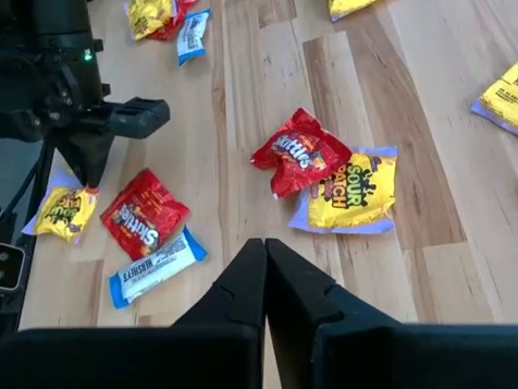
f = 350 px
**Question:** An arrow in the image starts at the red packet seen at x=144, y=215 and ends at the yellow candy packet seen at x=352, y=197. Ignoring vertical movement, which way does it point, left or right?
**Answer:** Right

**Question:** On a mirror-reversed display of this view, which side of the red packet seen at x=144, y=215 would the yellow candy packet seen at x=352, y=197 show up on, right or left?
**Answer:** Left

